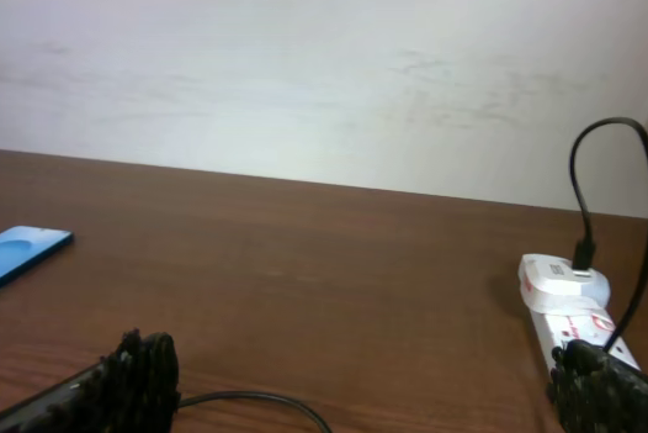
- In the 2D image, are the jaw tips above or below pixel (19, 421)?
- above
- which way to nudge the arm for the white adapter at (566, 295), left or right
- right
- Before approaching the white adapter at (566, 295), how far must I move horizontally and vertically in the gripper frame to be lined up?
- right 0.166 m; down 0.138 m
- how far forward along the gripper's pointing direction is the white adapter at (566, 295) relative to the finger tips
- 0.211 m
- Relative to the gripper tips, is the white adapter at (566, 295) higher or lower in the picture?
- higher
